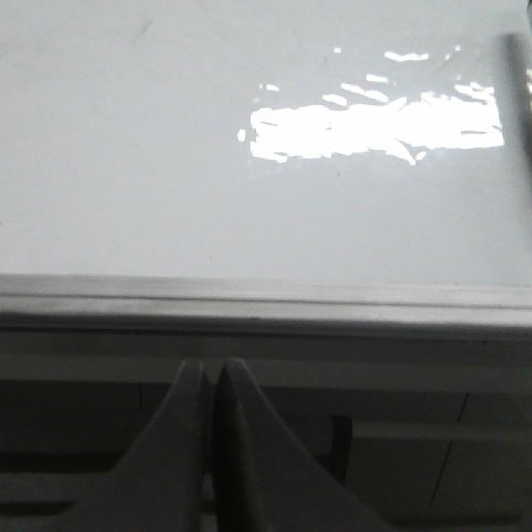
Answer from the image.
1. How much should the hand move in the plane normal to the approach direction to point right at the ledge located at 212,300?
right by 2 mm; down by 39 mm
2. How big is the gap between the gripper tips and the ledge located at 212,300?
around 131 mm
